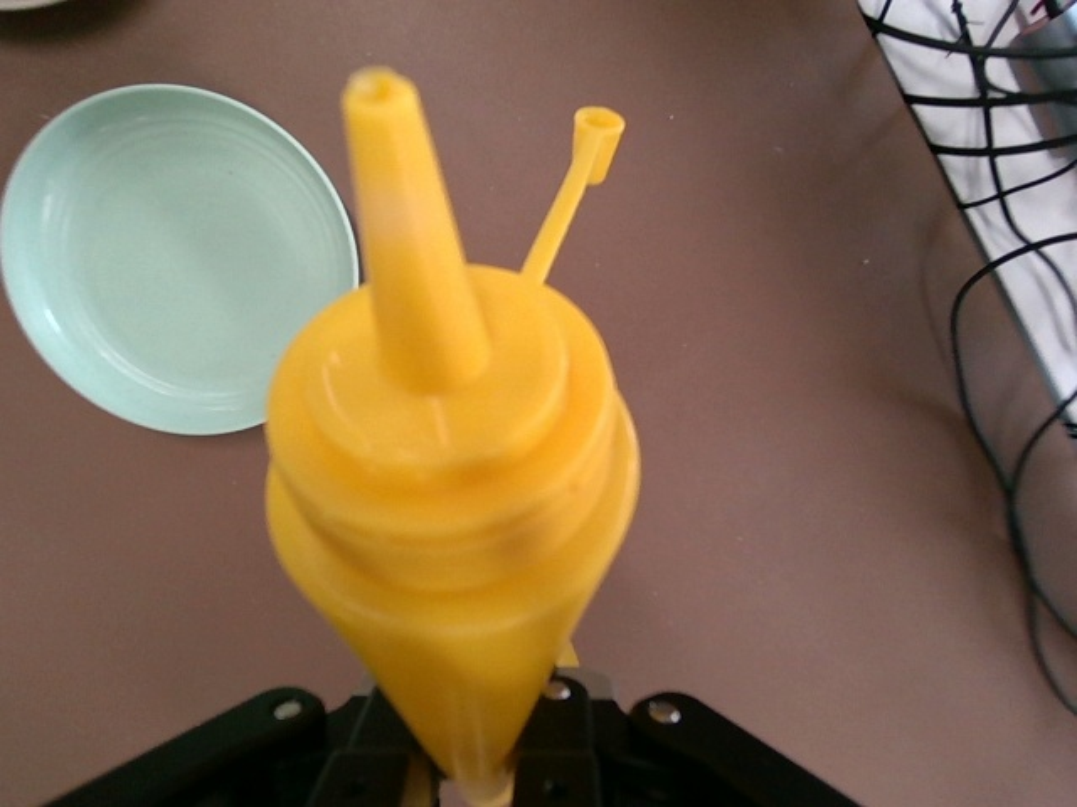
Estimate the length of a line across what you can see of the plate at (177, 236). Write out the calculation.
Physical size ≈ 19.7 cm
Opposite edges: (74, 387), (260, 115)
Size in the image = sqrt((260 - 74)^2 + (387 - 115)^2) = 330 px
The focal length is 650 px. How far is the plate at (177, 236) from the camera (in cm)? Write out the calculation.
Distance from the camera = focal length * physical size / size in the image = 650 * 19.7 / 330 = 38.8 cm
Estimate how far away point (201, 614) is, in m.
0.447
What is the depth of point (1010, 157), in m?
0.436
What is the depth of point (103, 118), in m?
0.360
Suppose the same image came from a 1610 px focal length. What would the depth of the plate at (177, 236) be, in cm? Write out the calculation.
Distance from the camera = focal length * physical size / size in the image = 1610 * 19.7 / 330 = 96.1 cm
